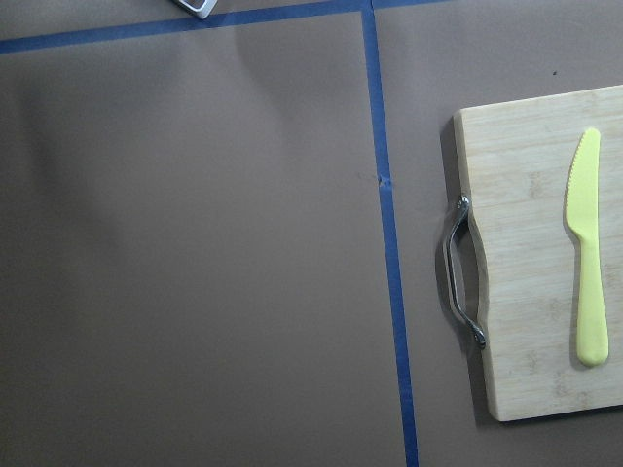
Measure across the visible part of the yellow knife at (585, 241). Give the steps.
Actual span ≈ 16.8 cm
Opposite edges: (581, 138), (590, 366)
Span in the image = √((590 - 581)² + (366 - 138)²) = 228 px
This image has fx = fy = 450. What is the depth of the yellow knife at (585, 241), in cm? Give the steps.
Distance from the camera = focal length × actual span / span in the image = 450 × 16.8 / 228 = 33.2 cm
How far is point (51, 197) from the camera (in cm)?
34.8
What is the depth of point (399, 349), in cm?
35.4
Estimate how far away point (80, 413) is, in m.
0.356
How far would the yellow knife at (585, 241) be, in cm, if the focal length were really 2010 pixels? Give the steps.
Distance from the camera = focal length × actual span / span in the image = 2010 × 16.8 / 228 = 148.1 cm
